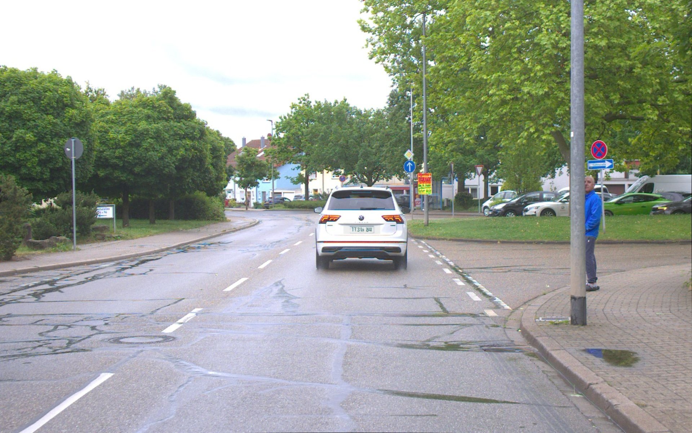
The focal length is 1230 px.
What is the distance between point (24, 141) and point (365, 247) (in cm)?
2133

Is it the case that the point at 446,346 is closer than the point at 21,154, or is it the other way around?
the point at 446,346

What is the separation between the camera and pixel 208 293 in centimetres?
1884

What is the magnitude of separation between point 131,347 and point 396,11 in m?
41.6

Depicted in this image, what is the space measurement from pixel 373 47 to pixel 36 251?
84.4 ft

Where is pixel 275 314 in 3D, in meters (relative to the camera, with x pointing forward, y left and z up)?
(15.41, 0.85, -1.26)

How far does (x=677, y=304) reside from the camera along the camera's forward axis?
15.8 m

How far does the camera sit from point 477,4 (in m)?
43.8

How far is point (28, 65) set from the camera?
4319 centimetres

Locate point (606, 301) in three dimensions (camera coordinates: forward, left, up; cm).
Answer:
(1637, -348, -118)

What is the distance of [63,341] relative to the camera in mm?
12802

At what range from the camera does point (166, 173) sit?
50.3 m

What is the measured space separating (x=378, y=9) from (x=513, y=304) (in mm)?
33841

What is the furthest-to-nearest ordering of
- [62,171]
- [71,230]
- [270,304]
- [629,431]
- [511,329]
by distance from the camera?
[62,171] > [71,230] > [270,304] > [511,329] > [629,431]

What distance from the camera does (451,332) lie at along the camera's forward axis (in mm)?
13484

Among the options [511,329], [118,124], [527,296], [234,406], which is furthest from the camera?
[118,124]

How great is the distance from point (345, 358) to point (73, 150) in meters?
32.2

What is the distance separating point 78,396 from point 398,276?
13622 millimetres

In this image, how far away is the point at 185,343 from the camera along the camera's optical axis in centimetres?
1242

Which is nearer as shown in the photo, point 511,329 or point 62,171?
point 511,329

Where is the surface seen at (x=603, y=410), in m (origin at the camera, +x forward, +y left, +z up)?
(8.80, -1.85, -1.40)

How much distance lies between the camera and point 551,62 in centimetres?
3923

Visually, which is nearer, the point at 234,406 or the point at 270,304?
the point at 234,406
